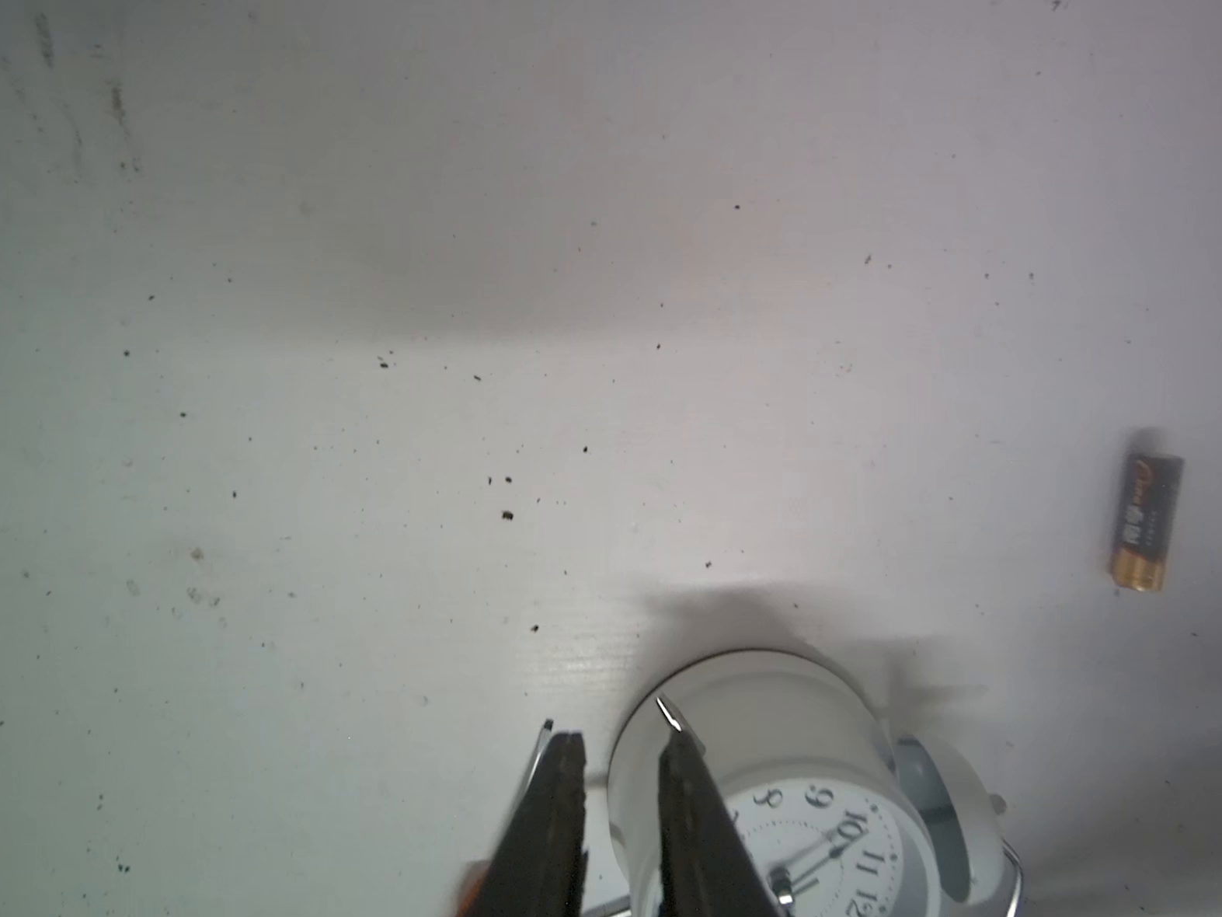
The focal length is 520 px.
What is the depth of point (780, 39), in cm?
17.3
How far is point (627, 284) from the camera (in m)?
0.184
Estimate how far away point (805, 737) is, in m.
0.173
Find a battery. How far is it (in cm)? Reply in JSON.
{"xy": [1154, 474], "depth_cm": 19.5}
